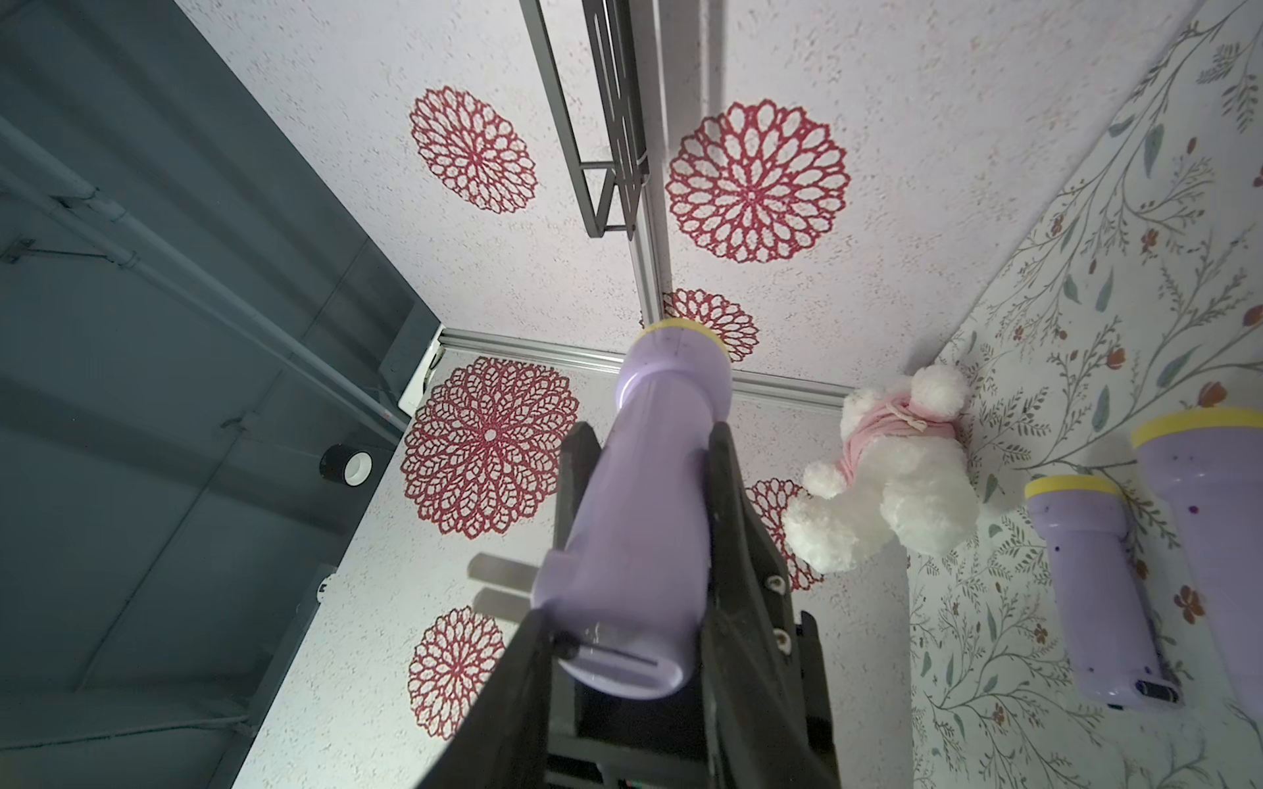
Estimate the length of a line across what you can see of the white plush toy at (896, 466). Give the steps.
Actual span ≈ 18.7 cm
Edges: (803, 480), (964, 456)
Span in the image = √((964 − 803)² + (480 − 456)²) = 163 px
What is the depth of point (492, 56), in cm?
46.7
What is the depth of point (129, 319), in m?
1.998
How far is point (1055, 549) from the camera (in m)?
0.289
